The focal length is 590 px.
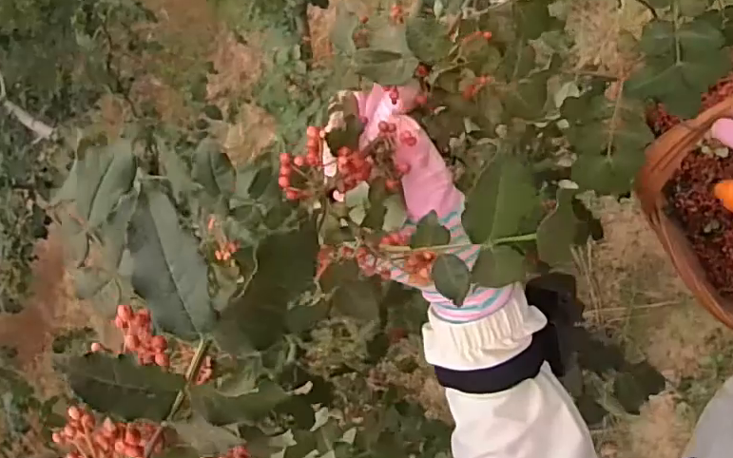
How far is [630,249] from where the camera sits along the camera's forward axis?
1.460 meters

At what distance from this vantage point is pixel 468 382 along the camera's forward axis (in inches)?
13.49

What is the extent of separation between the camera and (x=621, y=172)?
35.9 centimetres

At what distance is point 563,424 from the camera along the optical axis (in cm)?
34.3

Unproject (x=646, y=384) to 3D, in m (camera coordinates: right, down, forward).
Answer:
(0.263, 0.168, 0.520)

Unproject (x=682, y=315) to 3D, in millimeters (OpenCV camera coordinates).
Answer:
(810, 265, 1379)

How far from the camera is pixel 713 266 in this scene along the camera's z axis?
0.746 meters

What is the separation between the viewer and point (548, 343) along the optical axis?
0.358 metres

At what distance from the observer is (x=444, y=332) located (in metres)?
0.338

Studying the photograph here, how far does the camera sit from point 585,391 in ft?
1.631

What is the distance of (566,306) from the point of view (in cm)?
36.7
